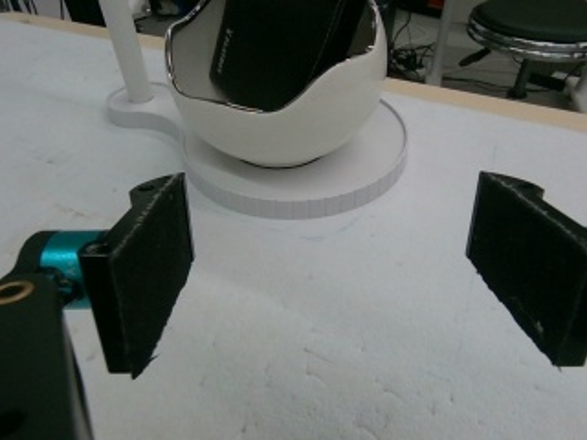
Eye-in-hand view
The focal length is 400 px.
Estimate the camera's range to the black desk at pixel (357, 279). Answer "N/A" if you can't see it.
N/A
